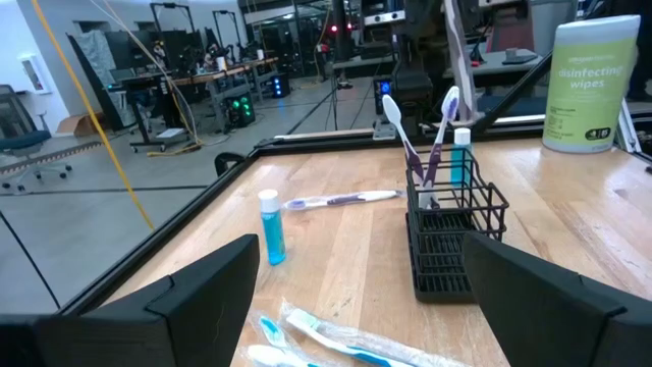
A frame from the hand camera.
estimated depth of point [472, 130]: 2.3 ft
point [136, 35] depth estimate: 13.0 ft
closer one (point [37, 295], point [159, 117]): Point [37, 295]
depth at point [111, 104]: 16.2 ft
